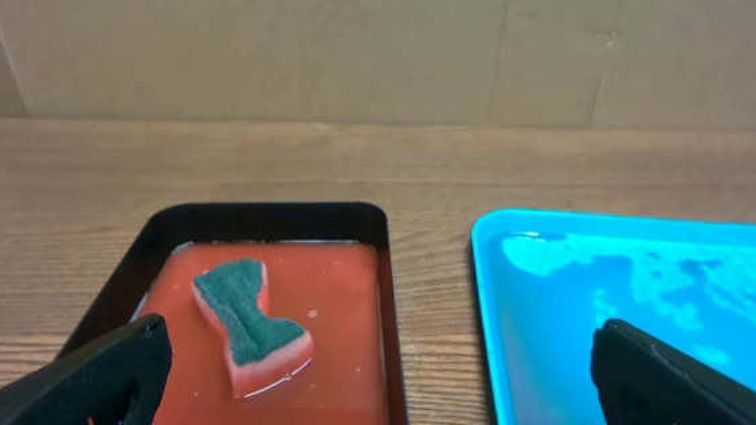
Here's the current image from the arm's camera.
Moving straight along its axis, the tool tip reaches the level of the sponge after 4.5in.
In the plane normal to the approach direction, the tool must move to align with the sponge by 2.6in left and 4.9in down.
